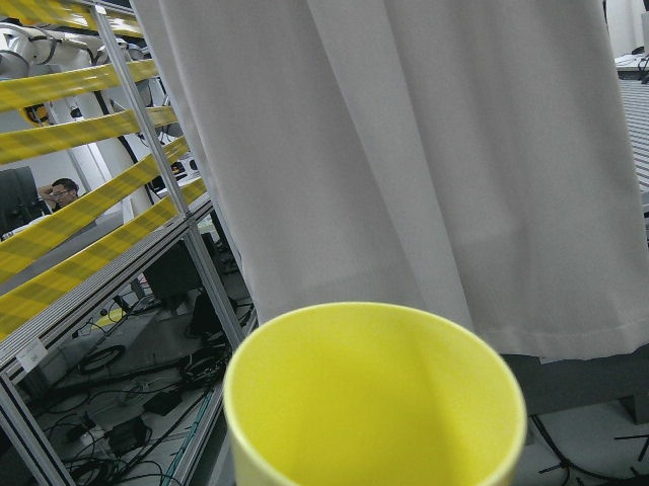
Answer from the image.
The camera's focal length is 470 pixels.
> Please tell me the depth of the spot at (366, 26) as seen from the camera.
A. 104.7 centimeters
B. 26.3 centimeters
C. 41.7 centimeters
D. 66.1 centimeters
D
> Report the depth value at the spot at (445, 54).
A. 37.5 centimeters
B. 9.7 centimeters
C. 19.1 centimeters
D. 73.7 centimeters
D
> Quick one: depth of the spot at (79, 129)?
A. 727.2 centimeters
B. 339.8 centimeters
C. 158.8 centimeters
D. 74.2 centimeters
C
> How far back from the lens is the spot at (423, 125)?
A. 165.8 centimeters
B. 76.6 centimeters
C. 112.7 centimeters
B
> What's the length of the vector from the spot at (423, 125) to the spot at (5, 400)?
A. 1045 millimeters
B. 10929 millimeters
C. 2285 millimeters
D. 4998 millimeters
A
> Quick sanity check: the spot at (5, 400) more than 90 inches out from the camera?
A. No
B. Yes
A
